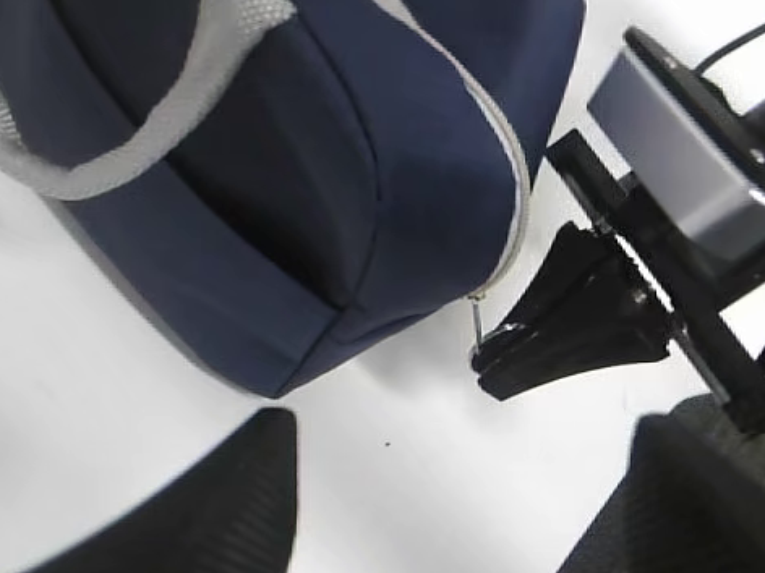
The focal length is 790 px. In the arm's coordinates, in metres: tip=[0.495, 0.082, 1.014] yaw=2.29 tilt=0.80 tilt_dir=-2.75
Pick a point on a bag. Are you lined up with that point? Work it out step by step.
Bag: pixel (310, 159)
Going straight down, the gripper lands at: (279, 551)
Error right in the picture ≈ -0.021 m, ignoring height (the point only appears right of the landing spot because of the viewpoint)
Error up in the picture ≈ 0.088 m
Picture right, in the arm's axes = (cos(yaw), sin(yaw)) = (cos(2.29), sin(2.29)) = (-0.659, 0.752)
Picture up, in the arm's axes = (-sin(yaw), cos(yaw)) = (-0.752, -0.659)
Move = error right × picture right + error up × picture up = -0.021 × (-0.659, 0.752) + 0.088 × (-0.752, -0.659) = (-0.052, -0.074) m
New position = tip + move = (0.495, 0.082) + (-0.052, -0.074) = (0.443, 0.008) m
Length of the move = √((-0.052)² + (-0.074)²) = 0.090 m
Lined up (within 0.02 m)? 0.090 ≥ 0.02, so no
